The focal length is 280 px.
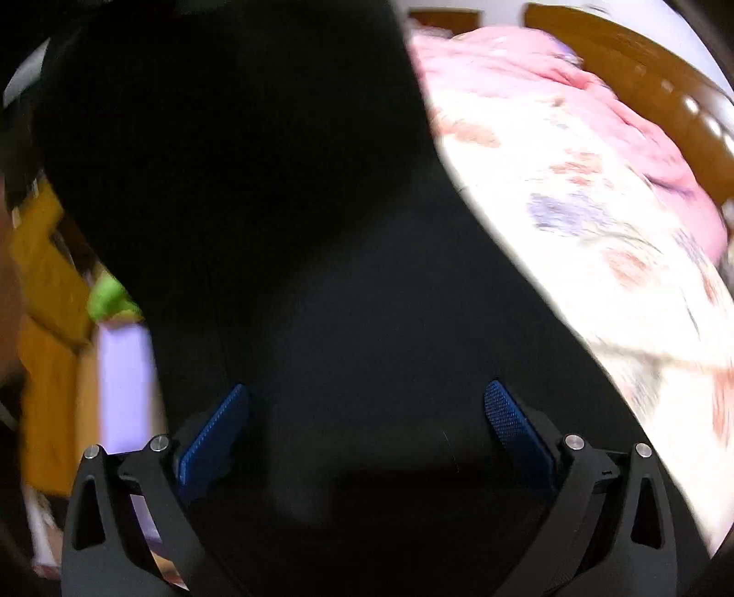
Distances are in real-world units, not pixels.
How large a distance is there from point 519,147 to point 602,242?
0.157m

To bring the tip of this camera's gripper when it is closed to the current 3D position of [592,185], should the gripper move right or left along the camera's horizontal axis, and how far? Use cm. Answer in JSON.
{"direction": "right", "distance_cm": 25.4}

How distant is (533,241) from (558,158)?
0.609 ft

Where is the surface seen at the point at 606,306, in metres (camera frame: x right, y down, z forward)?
(0.162, 0.001, 0.142)

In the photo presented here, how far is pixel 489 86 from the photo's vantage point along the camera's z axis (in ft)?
1.529

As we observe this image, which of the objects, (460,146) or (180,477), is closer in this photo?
(180,477)

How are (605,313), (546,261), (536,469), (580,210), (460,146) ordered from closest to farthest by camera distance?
1. (536,469)
2. (605,313)
3. (546,261)
4. (580,210)
5. (460,146)

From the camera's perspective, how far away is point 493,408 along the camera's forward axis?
0.321 feet

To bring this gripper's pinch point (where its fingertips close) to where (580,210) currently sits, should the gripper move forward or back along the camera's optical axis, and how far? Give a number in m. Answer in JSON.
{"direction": "forward", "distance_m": 0.071}

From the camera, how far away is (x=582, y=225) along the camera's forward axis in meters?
0.188

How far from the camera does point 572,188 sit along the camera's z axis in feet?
0.728

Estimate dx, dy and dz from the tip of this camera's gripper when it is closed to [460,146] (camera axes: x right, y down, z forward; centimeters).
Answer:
(9.4, -20.2, 12.1)

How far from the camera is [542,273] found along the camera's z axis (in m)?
0.164

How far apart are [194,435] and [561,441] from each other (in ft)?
0.370

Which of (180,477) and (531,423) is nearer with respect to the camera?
(180,477)

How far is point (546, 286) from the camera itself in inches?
6.22

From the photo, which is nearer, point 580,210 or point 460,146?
point 580,210

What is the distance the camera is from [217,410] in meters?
0.084

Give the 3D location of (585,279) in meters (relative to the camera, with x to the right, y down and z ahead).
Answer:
(0.152, -0.018, 0.157)

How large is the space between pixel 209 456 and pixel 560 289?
204 millimetres

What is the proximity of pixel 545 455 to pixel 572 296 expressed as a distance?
0.131 metres

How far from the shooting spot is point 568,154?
0.844 feet

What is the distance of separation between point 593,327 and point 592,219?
126 millimetres

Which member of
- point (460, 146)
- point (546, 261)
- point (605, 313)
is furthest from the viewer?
point (460, 146)

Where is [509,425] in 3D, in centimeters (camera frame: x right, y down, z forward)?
(5.0, 4.2, 8.5)

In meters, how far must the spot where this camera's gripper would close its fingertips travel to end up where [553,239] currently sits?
0.174

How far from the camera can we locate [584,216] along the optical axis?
194mm
